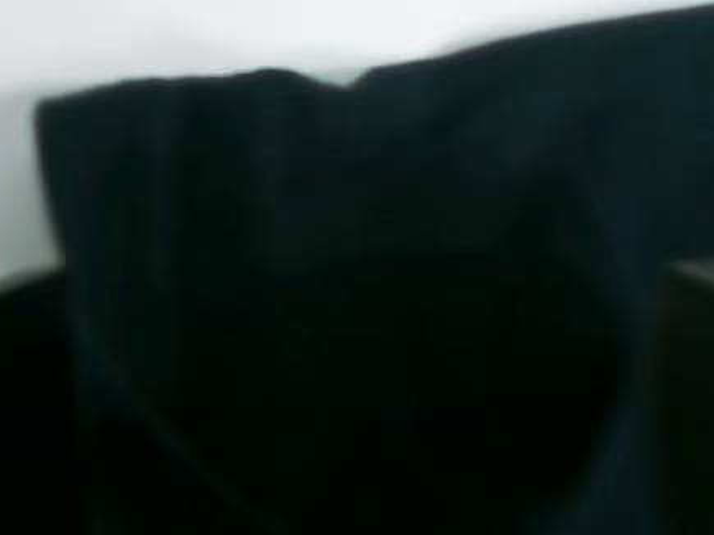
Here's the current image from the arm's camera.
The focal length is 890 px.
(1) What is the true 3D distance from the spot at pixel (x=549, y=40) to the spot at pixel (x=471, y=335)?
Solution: Around 5.4 cm.
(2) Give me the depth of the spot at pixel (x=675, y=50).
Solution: Around 14.6 cm.
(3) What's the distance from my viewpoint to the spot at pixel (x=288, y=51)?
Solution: Around 14.1 cm.
